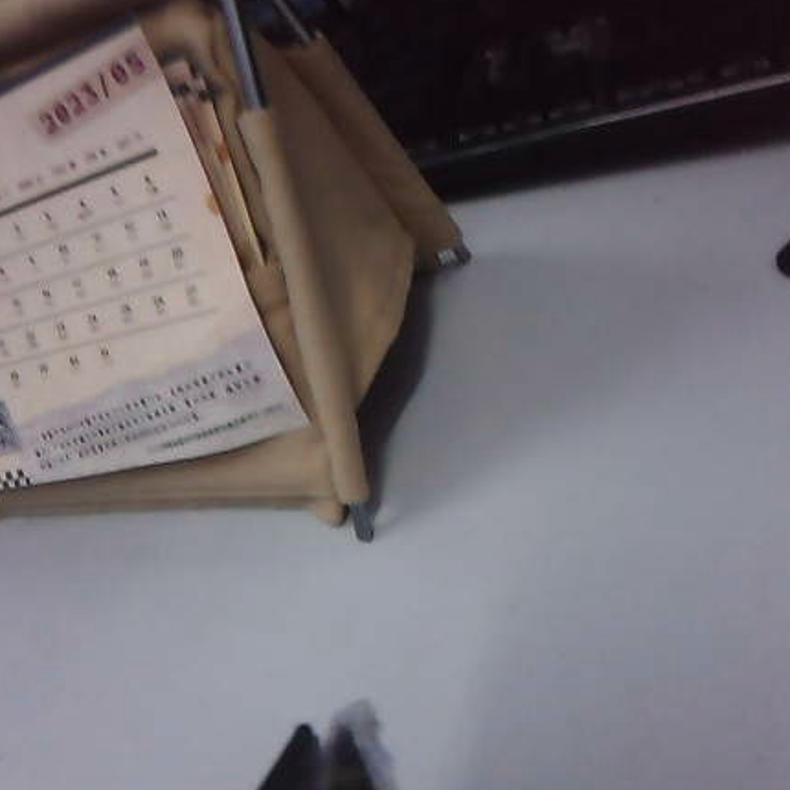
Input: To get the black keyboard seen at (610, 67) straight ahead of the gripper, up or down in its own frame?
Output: Up
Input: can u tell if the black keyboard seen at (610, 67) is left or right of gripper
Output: Right
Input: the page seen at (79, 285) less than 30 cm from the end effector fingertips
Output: Yes
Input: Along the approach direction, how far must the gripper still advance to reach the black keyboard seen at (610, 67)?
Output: 28.1 cm
